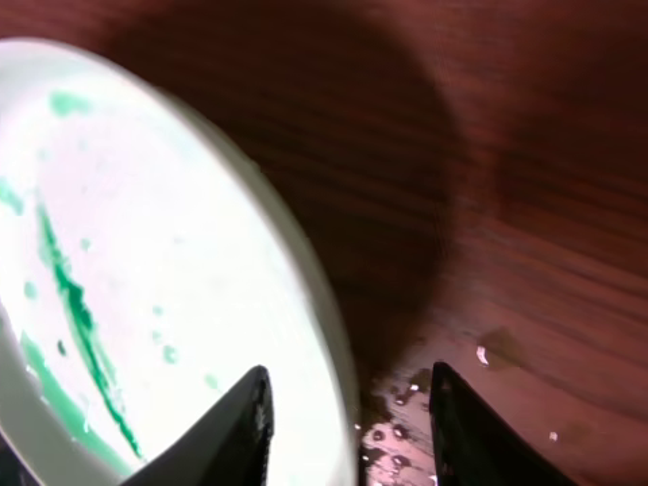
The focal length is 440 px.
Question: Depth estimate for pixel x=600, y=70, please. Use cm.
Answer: Roughly 11 cm.

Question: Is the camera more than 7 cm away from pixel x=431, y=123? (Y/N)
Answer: Y.

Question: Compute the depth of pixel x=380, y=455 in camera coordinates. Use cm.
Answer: Roughly 16 cm.

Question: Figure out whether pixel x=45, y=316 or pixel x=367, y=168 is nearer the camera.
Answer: Pixel x=367, y=168.

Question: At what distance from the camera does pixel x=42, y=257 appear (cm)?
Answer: Roughly 18 cm.

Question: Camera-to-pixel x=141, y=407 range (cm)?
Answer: Roughly 18 cm.

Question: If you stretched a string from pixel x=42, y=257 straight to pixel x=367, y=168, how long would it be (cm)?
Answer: Roughly 14 cm.

